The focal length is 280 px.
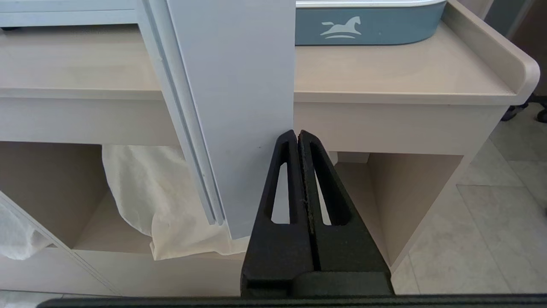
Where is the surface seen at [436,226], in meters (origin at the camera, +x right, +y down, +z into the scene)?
(0.687, 0.307, 1.146)

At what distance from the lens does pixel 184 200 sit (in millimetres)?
644

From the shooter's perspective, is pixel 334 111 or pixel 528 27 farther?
pixel 528 27

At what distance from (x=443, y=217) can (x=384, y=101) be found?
1103mm

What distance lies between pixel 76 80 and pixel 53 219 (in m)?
0.485

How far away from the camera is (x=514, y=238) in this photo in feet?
3.676

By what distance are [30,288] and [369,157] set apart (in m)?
1.264

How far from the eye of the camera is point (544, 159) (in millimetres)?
1382

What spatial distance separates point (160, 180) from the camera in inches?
24.33

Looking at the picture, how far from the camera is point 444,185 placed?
17.31 inches

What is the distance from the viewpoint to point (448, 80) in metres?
0.326

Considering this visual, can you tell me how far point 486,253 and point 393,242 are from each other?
742mm

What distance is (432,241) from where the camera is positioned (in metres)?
1.111

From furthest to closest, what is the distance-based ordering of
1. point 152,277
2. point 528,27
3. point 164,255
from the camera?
point 528,27 → point 152,277 → point 164,255

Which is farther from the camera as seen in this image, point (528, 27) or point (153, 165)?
point (528, 27)

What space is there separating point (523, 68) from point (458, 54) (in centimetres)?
9.0

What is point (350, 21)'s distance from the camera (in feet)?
1.222

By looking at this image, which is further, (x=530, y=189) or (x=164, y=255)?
(x=530, y=189)

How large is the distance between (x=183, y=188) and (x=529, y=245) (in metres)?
1.370

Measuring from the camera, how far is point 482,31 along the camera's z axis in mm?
355

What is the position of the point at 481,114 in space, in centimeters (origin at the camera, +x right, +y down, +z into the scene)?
(25.4, -4.7, 33.0)

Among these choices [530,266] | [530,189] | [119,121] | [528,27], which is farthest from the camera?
[528,27]

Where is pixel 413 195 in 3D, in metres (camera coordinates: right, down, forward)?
(0.283, 0.084, 0.551)
